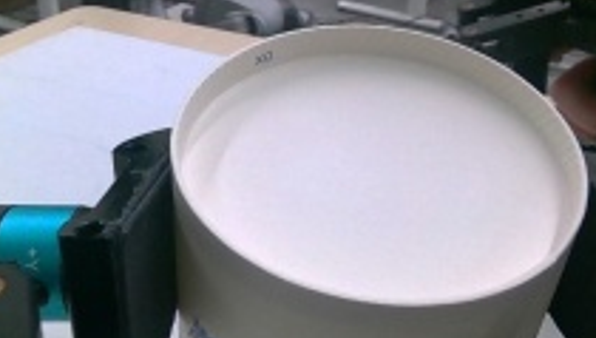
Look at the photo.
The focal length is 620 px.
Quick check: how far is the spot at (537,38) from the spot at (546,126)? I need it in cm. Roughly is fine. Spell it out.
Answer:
twenty centimetres
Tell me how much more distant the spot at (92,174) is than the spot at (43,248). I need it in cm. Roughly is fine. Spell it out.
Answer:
thirty-one centimetres
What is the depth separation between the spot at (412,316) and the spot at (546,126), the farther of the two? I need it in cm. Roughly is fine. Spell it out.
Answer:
two centimetres
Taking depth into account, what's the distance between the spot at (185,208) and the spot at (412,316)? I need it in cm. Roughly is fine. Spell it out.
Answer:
three centimetres
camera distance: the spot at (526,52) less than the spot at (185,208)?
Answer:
no
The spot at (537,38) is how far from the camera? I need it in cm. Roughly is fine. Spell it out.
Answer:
twenty-eight centimetres
